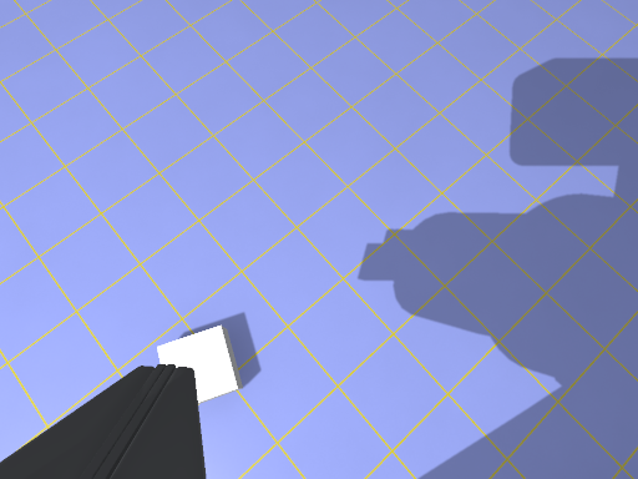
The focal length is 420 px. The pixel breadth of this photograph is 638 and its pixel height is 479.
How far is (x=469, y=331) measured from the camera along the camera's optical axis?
19.7 centimetres

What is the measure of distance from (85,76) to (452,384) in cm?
25.1

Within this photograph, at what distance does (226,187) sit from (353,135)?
73 mm

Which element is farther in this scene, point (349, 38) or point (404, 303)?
point (349, 38)

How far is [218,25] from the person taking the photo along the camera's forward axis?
25.1 cm

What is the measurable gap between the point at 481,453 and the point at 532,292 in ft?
0.25

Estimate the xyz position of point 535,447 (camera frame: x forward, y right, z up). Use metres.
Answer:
(0.181, 0.093, -0.089)

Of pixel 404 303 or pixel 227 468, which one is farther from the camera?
pixel 404 303

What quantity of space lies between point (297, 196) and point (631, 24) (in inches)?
9.17

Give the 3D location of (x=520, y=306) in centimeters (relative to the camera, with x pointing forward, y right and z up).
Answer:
(20.1, 9.5, -3.2)

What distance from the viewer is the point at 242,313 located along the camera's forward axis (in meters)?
0.20

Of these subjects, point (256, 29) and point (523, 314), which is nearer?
point (523, 314)

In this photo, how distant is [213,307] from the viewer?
0.20 metres

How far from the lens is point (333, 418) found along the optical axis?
0.18m

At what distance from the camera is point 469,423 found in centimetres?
18.4

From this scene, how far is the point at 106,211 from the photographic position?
0.21 metres

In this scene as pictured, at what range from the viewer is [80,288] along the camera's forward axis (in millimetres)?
199
